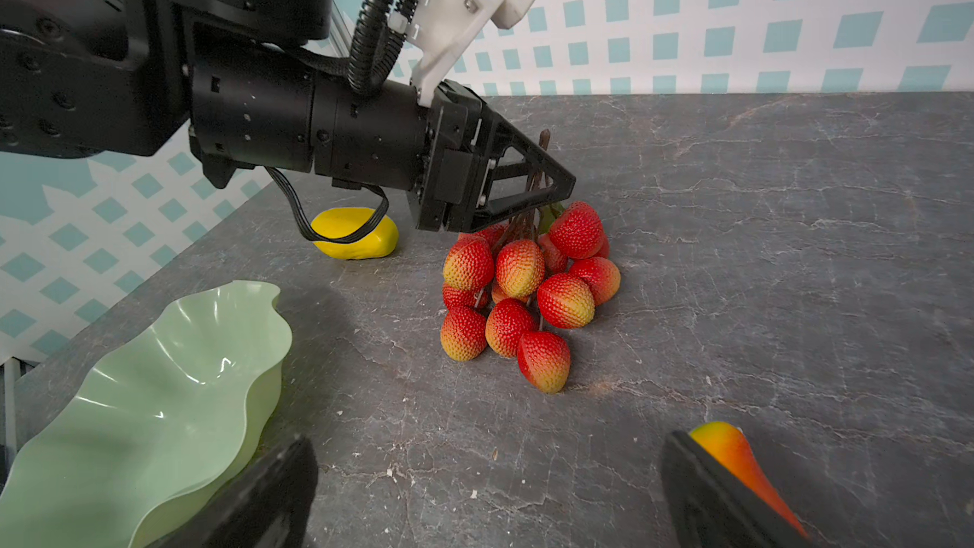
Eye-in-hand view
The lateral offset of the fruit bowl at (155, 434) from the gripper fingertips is twelve inches to the left.
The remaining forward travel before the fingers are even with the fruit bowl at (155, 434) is seven inches.
